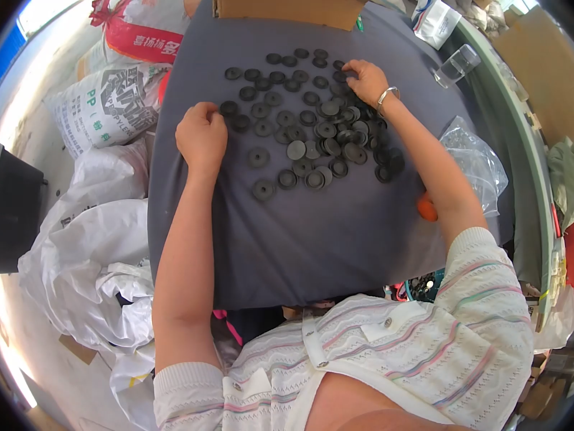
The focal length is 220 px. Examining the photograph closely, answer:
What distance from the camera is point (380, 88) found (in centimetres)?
30.6

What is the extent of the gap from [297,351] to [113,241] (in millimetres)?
485

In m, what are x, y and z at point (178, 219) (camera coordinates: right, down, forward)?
(-0.145, 0.006, 0.270)

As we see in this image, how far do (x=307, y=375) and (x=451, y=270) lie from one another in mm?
203

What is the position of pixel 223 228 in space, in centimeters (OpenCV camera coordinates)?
(-9.4, 1.9, 32.1)

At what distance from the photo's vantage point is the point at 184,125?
273mm

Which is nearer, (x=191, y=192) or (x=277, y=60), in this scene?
(x=191, y=192)

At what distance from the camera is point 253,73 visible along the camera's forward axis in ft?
1.210

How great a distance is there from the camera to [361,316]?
0.256 m

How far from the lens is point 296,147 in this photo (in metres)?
0.344

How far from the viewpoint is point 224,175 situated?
333 millimetres

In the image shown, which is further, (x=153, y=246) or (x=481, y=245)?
(x=153, y=246)

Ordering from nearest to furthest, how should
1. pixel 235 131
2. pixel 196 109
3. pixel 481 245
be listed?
pixel 481 245
pixel 196 109
pixel 235 131

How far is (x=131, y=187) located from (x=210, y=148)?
0.505m

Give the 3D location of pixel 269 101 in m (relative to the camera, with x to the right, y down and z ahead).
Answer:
(-0.033, -0.208, 0.366)

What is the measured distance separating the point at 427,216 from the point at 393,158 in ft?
0.428

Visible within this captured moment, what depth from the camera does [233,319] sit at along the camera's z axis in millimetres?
372

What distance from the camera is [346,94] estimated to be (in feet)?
1.280

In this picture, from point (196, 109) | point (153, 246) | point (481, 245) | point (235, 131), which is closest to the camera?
point (481, 245)

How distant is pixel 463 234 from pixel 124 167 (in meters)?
0.872

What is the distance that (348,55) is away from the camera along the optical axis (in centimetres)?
42.6

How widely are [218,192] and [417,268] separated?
38.1 cm

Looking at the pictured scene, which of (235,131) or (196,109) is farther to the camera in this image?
(235,131)
